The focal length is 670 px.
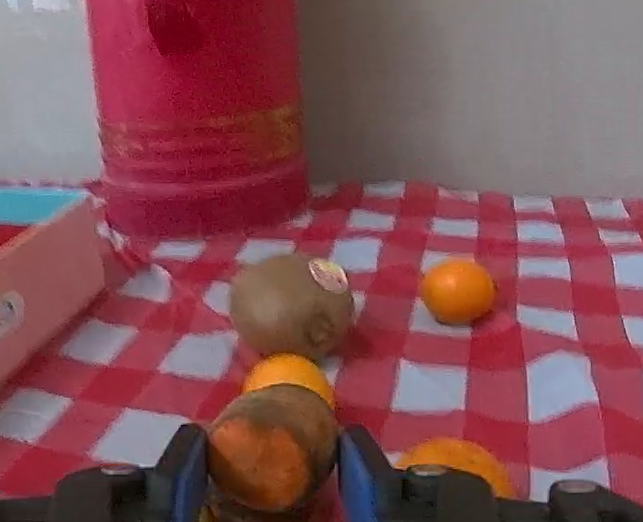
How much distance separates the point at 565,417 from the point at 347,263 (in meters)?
0.183

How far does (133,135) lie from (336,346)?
0.222 metres

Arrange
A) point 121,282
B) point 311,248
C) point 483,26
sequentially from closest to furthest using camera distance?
point 121,282, point 311,248, point 483,26

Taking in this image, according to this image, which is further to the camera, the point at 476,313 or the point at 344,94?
the point at 344,94

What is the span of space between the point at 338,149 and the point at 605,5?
252 millimetres

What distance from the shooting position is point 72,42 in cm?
59.2

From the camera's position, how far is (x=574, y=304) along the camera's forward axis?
34.8cm

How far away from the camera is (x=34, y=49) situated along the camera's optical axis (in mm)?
604

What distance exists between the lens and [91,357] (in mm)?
318

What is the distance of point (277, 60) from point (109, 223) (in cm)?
16.9

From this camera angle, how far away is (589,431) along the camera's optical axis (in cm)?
24.2

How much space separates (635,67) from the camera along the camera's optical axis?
48.6cm

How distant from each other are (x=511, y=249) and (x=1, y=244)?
1.051 feet

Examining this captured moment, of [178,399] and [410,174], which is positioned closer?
[178,399]

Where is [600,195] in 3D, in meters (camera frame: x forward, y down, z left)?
(0.530, -0.055, -0.231)

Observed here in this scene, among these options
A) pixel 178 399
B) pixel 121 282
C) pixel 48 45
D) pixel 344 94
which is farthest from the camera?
pixel 48 45

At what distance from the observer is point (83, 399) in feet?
0.939

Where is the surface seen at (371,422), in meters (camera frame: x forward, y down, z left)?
(0.269, 0.065, -0.021)

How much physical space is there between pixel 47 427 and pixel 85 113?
1.389 feet

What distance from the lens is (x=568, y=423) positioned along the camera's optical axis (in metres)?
0.252

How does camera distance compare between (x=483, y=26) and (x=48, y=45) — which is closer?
(x=483, y=26)

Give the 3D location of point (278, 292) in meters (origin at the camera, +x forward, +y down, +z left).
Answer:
(0.299, 0.014, 0.019)

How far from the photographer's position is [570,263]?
1.282 feet
